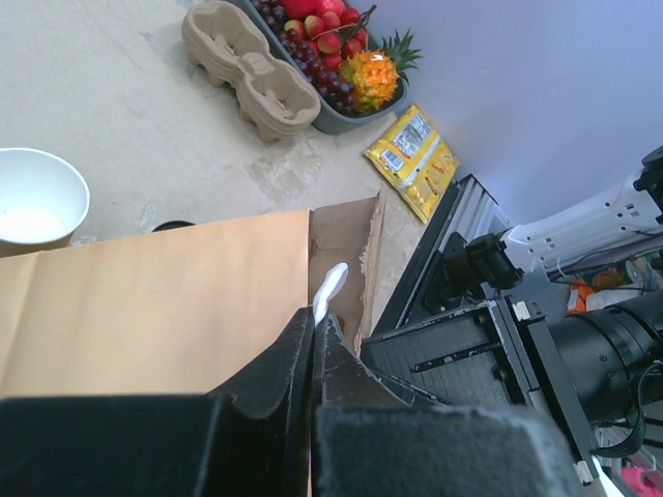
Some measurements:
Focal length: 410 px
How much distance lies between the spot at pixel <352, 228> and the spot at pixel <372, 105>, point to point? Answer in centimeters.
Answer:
53.3 centimeters
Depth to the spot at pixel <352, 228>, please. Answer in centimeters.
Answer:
23.7 centimeters
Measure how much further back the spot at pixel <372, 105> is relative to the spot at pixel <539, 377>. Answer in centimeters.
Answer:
50.3 centimeters
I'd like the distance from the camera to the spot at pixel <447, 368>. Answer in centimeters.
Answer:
22.0 centimeters
